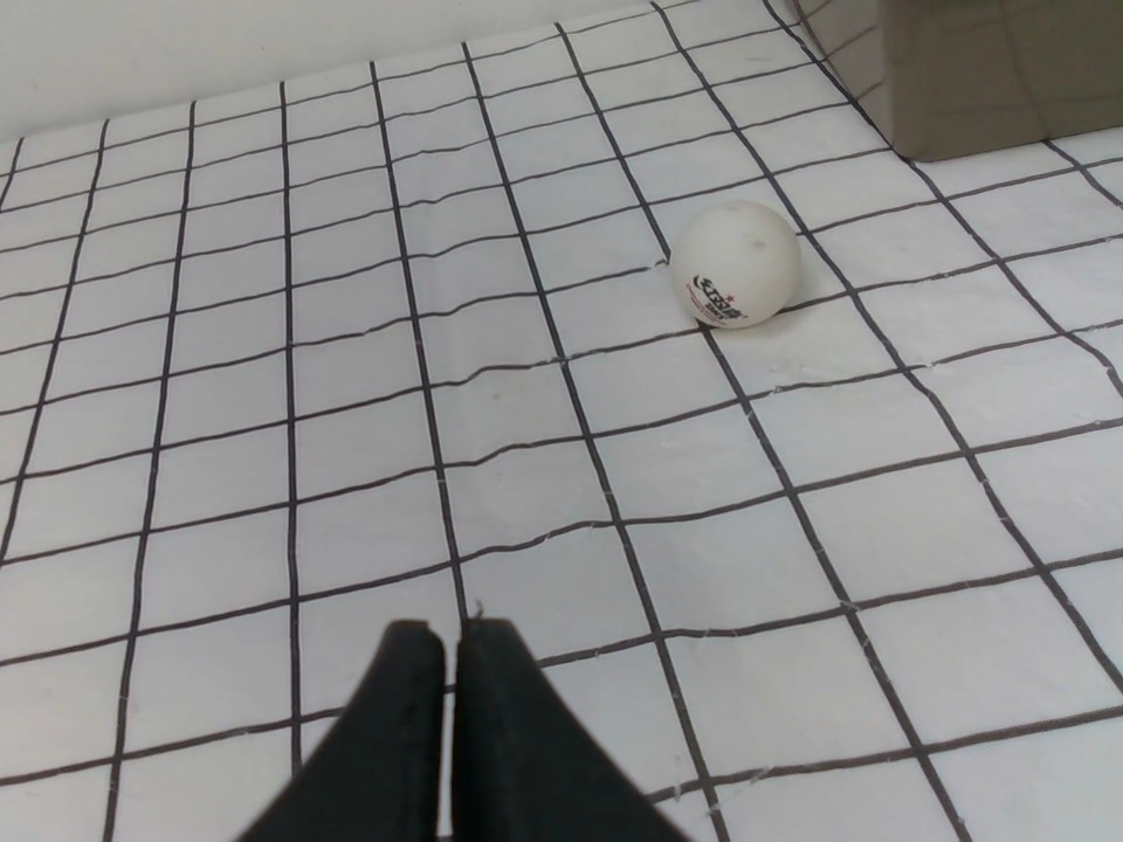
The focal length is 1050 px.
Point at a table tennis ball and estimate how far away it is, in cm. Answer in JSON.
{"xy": [735, 255], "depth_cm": 31.9}
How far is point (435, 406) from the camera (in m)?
0.343
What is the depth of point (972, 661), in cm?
24.4
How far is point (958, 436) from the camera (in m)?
0.292
